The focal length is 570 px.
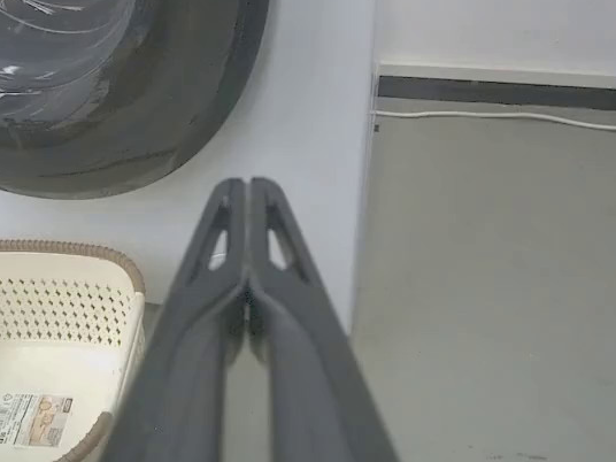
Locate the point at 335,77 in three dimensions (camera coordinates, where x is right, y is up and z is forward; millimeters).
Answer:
(19, 113, 413)

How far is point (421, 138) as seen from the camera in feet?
3.14

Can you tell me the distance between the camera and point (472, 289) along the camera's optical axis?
739 mm

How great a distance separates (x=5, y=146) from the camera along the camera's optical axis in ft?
1.52

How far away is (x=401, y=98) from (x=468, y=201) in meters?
0.27

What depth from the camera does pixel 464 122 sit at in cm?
98.1

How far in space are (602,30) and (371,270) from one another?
21.22 inches

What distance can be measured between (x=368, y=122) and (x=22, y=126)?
28.8 centimetres

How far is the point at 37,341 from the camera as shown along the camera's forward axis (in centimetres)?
64.4

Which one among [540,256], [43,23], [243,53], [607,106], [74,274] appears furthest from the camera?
[607,106]

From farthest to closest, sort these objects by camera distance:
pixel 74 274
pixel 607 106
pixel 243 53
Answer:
pixel 607 106
pixel 74 274
pixel 243 53

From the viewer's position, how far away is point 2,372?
0.63 meters

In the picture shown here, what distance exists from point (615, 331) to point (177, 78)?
1.906 ft

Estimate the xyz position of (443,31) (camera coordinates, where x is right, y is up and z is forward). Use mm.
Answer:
(220, 329, 933)

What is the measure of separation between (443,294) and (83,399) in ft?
1.43

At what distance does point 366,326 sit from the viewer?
695 millimetres

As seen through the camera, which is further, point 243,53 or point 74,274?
point 74,274

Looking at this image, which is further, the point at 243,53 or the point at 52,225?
the point at 52,225

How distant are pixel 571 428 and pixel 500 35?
0.60 meters

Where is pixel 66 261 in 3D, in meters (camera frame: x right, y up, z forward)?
(-0.257, -0.034, 0.578)

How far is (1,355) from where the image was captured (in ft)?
2.10

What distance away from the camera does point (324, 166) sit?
1.558 ft

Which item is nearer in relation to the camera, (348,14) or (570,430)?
(348,14)
